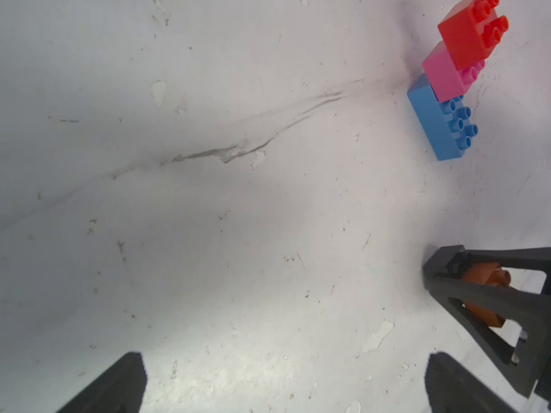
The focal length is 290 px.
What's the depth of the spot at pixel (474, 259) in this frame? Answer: about 213 millimetres
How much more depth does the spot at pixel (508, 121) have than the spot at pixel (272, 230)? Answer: about 148 millimetres
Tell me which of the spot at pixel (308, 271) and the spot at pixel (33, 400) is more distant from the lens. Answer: the spot at pixel (308, 271)
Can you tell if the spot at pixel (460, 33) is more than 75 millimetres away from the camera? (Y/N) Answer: Y
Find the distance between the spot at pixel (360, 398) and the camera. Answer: about 187 millimetres
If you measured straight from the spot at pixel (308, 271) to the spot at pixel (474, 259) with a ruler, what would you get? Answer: about 141 millimetres
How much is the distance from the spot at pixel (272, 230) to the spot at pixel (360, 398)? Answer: about 124 millimetres
